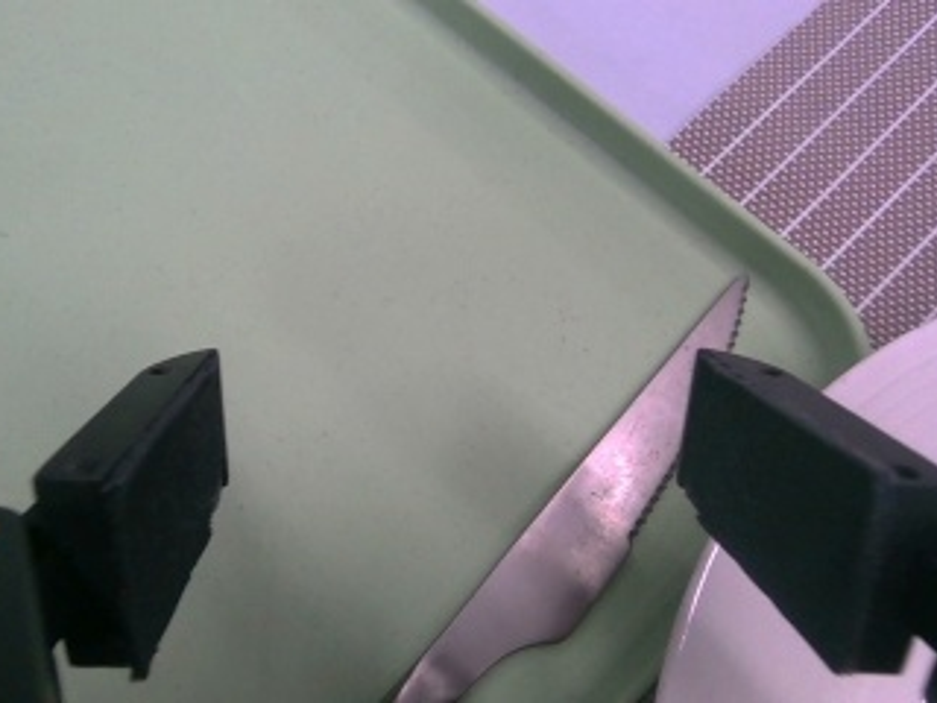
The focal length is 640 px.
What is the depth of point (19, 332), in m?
0.170
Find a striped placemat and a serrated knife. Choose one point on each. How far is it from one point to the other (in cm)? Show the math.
Striped placemat: at (853, 139), depth: about 16.8 cm
Serrated knife: at (531, 601), depth: about 14.3 cm
Difference across the image: about 14.5 cm
Depth difference = 16.8 - 14.3 = 2.5 cm
Distance = sqrt(difference across the image^2 + depth difference^2) = sqrt(14.5^2 + 2.5^2) = 14.7 cm
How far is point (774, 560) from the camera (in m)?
0.079
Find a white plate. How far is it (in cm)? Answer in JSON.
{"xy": [932, 388], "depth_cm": 11.8}
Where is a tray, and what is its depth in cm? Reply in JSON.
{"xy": [103, 186], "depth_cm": 18.1}
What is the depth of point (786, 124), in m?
0.170
